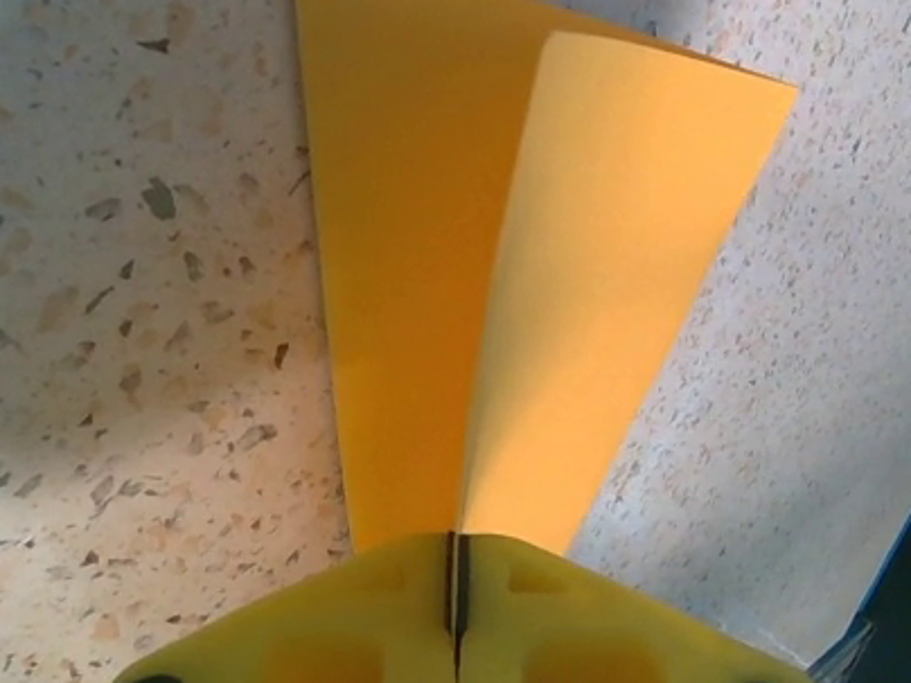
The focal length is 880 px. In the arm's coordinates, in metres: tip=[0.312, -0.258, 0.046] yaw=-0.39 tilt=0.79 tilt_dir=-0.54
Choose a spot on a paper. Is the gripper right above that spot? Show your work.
Paper: at (533, 172)
Spot straight below the gripper: (263, 416)
Error right in the image ≈ 0.037 m
Error up in the image ≈ 0.027 m
Image right, in the arm's axes = (cos(yaw), sin(yaw)) = (cos(-0.39), sin(-0.39)) = (0.925, -0.380)
Image up, in the arm's axes = (-sin(yaw), cos(yaw)) = (0.380, 0.925)
Move = error right × image right + error up × image up = 0.037 × (0.925, -0.380) + 0.027 × (0.380, 0.925) = (0.044, 0.011) m
New position = tip + move = (0.312, -0.258) + (0.044, 0.011) = (0.356, -0.247) m
Distance to move = √(0.044² + 0.011²) = 0.045 m
Lined up (within 0.02 m)? 0.045 ≥ 0.02, so no
